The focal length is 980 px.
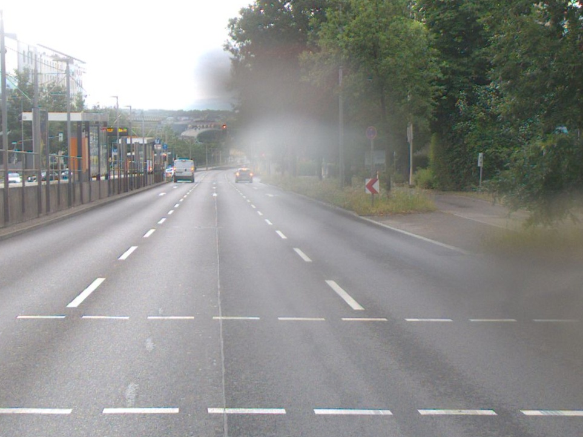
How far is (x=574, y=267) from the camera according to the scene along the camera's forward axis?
1467cm

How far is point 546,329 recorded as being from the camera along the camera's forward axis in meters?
9.97

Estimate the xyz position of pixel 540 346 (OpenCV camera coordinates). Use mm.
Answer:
(2287, 1119, 9218)

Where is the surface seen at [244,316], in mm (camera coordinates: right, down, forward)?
(-512, 1008, 10613)

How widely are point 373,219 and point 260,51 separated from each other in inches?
659

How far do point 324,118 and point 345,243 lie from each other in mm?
26106

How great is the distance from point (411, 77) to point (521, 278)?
22.7 metres

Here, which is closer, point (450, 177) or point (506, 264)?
point (506, 264)

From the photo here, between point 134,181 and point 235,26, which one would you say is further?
point 134,181

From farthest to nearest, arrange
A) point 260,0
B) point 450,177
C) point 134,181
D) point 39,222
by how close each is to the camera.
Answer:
point 134,181
point 450,177
point 260,0
point 39,222

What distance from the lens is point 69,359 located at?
8.07m

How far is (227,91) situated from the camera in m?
78.3

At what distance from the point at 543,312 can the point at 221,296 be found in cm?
384

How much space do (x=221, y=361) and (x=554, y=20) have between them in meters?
11.3

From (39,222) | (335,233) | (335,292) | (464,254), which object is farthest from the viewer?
(39,222)

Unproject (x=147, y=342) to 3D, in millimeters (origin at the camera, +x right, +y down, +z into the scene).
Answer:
(-1317, 1080, 8921)

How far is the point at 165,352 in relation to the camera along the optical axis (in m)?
8.39

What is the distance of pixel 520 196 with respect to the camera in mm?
17218

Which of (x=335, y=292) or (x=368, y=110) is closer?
(x=335, y=292)

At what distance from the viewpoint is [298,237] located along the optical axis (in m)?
23.4

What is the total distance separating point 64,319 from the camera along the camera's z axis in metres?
10.2

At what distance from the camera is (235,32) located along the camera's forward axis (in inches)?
1868

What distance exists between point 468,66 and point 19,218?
28881 millimetres
